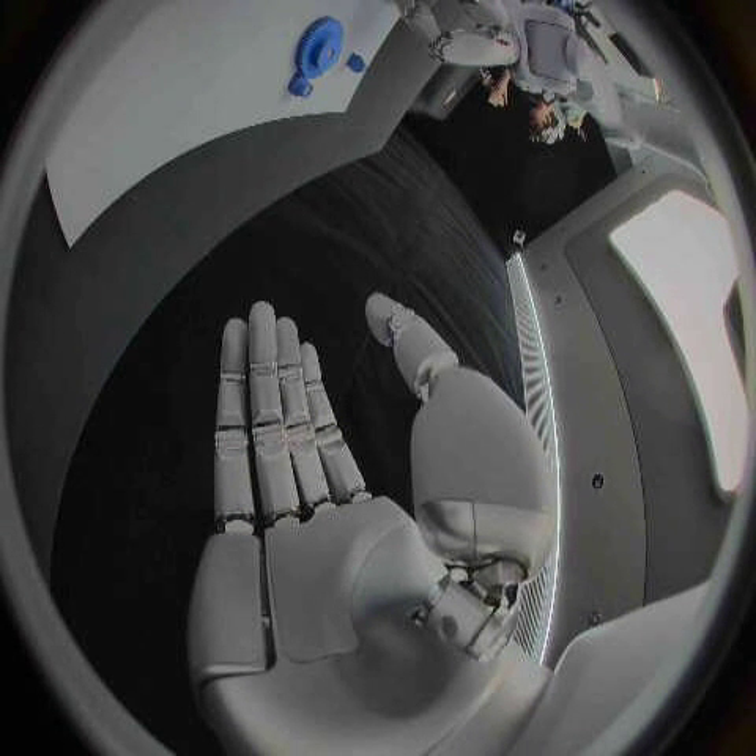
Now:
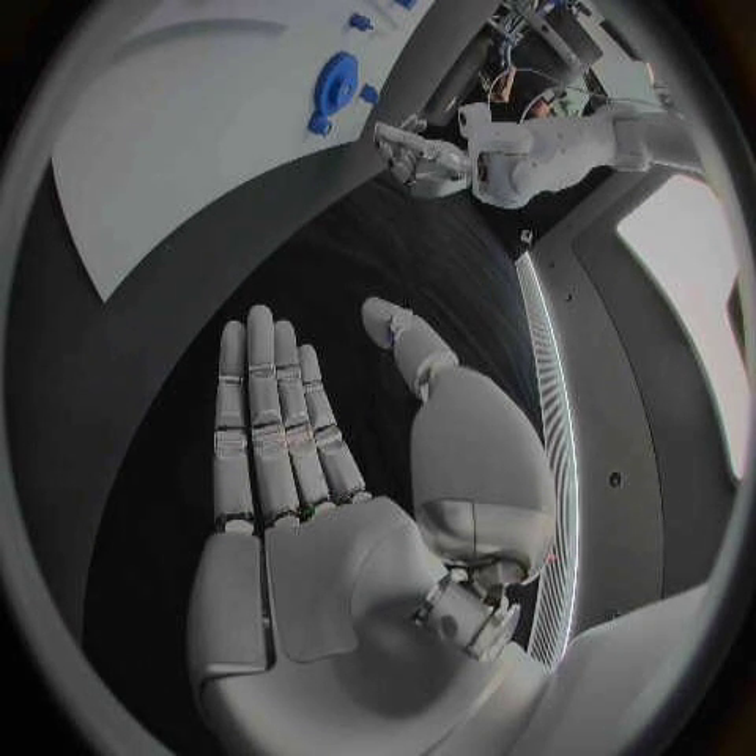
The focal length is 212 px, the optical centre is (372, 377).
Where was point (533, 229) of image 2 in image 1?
[525, 230]
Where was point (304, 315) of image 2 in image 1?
[285, 294]
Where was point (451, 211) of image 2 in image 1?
[442, 204]
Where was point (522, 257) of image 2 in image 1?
[513, 257]
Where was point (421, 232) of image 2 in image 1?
[411, 222]
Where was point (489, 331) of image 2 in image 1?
[475, 326]
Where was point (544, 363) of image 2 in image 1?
[530, 363]
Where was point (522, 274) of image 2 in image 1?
[512, 274]
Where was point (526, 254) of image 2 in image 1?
[518, 254]
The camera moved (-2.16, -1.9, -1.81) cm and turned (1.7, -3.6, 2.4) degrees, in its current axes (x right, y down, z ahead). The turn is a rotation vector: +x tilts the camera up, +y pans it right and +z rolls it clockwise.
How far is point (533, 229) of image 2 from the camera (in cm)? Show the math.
Match in image 1: (525, 230)
Lens distortion: too large to triangulate
Depth by eye ≈ 220.0 cm
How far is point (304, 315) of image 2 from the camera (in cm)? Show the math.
Match in image 1: (285, 294)
Lens distortion: too large to triangulate
Depth by eye ≈ 60.7 cm
